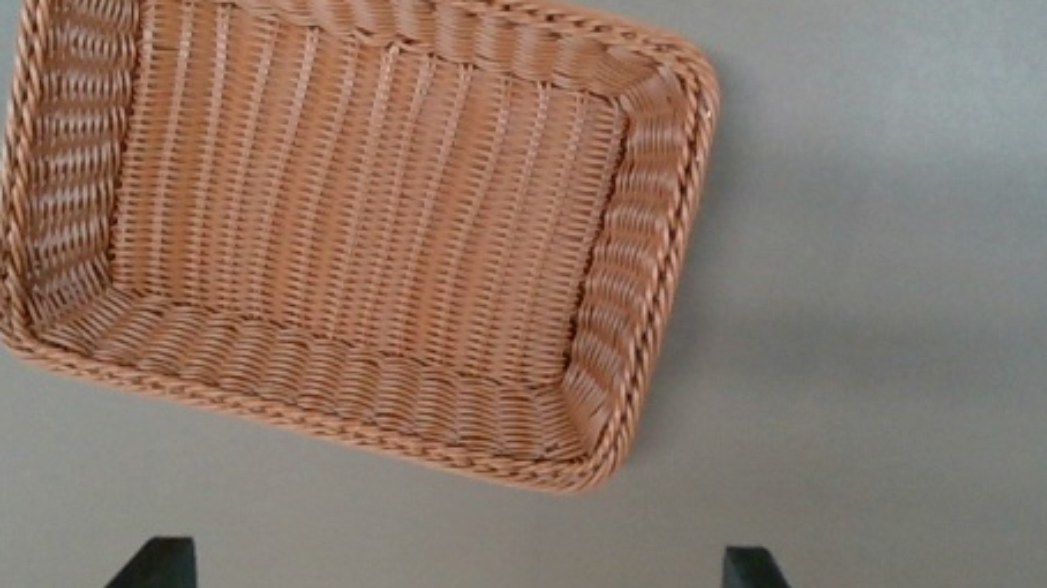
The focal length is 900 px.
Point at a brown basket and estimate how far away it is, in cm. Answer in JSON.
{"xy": [358, 199], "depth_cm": 51.0}
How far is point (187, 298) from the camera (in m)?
0.521
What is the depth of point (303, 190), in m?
0.510
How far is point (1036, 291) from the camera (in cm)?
52.0
